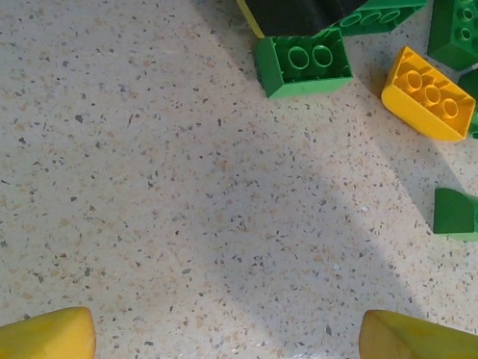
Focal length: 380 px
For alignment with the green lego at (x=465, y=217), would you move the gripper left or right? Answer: right
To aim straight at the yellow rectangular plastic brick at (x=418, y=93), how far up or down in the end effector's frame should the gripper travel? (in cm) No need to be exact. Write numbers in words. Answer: up: two centimetres
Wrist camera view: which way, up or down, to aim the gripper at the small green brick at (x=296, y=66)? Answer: up
